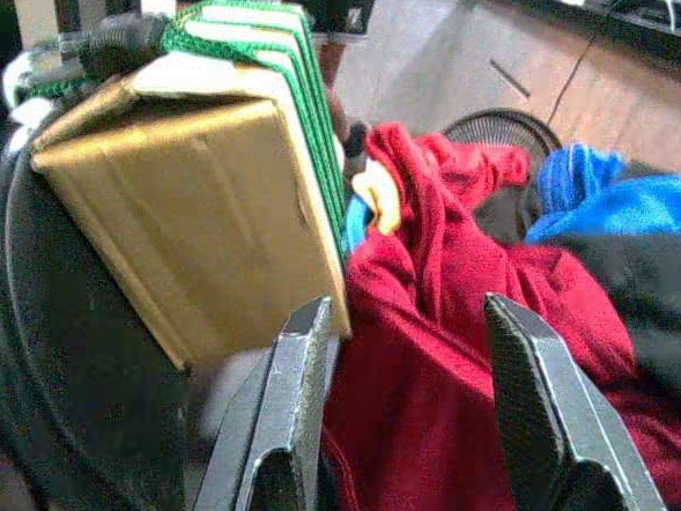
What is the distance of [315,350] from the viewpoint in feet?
0.279

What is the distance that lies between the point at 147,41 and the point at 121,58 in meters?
0.016

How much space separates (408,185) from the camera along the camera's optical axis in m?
0.380

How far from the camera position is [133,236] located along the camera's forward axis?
9.32 inches

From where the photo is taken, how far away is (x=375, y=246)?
0.299 m

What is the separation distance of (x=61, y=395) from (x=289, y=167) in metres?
0.140

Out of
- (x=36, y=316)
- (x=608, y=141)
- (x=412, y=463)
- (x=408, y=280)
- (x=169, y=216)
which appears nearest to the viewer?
(x=36, y=316)

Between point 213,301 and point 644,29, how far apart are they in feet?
3.168

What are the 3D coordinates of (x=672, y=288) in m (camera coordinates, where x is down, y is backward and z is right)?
(0.017, -0.243, 0.176)

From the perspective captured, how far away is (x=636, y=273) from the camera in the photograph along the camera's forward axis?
259mm

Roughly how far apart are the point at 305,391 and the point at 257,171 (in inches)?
6.25

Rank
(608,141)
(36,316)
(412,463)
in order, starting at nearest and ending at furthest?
1. (36,316)
2. (412,463)
3. (608,141)

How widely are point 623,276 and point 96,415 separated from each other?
0.284 m

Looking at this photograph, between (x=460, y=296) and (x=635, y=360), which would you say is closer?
(x=635, y=360)

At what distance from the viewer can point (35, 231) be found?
21.0 cm

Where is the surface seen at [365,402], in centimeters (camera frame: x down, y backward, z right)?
(9.2, -29.3, 1.7)

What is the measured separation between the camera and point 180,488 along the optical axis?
27.2 centimetres

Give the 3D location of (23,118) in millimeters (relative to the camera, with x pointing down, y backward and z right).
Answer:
(-67, -234, -156)

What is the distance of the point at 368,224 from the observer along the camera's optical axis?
1.186ft

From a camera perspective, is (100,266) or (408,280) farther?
(408,280)

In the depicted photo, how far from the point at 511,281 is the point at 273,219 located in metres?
0.148

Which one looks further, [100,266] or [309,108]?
[309,108]

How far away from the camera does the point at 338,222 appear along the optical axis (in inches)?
13.04
